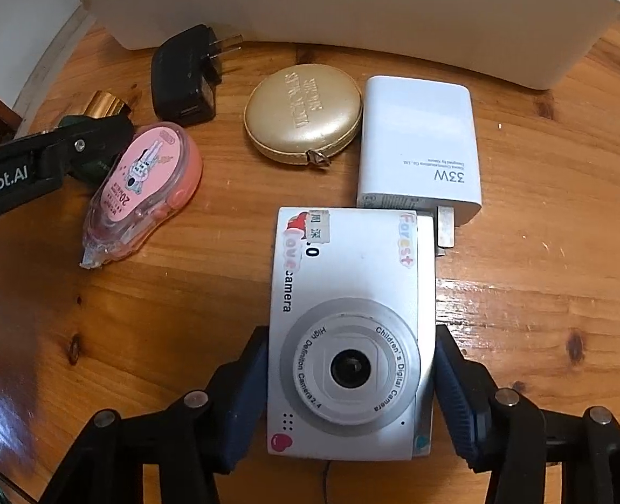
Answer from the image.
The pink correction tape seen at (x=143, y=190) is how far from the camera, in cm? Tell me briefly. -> Approximately 13.3 cm.
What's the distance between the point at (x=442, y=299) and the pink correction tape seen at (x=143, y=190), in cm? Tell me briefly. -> Best guess: 13.2 cm.
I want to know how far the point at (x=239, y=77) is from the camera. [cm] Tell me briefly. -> The camera is 15.8 cm from the point at (x=239, y=77).
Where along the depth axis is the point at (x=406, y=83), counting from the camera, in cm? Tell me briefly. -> I'd estimate 11.8 cm.
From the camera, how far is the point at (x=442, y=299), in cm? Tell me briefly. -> 11.6 cm.
